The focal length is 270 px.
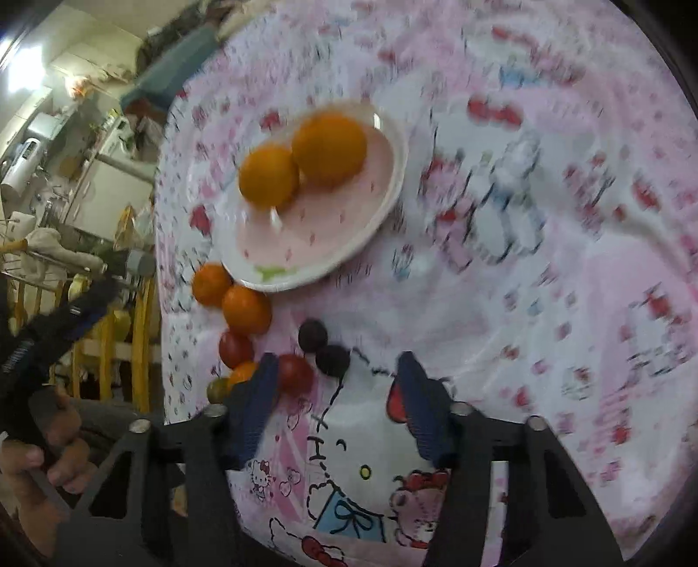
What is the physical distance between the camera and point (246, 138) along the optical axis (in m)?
0.313

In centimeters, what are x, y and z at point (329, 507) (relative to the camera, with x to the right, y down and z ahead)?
(-0.6, 14.5, 13.6)

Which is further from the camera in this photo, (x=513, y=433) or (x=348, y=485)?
(x=348, y=485)

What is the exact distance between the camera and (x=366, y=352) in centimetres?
17.3

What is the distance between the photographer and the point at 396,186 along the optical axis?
166 mm

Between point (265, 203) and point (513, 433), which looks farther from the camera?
point (265, 203)

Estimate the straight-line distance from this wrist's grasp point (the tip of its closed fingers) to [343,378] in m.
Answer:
0.054

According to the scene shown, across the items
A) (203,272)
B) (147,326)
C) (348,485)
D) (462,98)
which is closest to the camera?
(348,485)

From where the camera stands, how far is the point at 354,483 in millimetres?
137

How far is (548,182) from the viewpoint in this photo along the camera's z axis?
0.399 feet

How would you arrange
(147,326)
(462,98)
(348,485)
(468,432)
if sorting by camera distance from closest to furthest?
(468,432) < (348,485) < (462,98) < (147,326)

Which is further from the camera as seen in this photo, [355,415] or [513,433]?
[355,415]

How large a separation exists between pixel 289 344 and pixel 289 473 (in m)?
0.102

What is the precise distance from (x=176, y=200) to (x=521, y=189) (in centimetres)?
48.0

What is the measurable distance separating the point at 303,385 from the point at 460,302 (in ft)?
0.393

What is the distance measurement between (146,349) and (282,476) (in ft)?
4.581

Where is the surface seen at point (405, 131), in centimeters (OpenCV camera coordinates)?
(5.6, -13.2, 19.1)

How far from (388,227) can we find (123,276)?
7.704 ft

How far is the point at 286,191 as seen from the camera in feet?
0.713

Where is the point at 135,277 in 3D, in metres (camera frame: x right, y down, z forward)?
(-1.550, -0.098, 1.625)

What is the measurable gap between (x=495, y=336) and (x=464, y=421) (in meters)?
0.079

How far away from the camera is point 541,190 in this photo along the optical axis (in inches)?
4.90

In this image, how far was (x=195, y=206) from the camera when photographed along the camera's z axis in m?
0.298

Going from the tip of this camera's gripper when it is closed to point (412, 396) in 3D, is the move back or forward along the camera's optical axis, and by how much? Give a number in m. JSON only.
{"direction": "back", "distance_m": 0.040}

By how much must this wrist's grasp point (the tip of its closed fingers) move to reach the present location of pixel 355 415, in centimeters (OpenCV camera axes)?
(1.0, 4.4, 3.3)

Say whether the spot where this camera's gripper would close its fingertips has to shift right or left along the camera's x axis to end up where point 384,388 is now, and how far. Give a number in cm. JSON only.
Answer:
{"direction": "right", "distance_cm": 2.8}

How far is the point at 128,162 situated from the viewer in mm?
1743
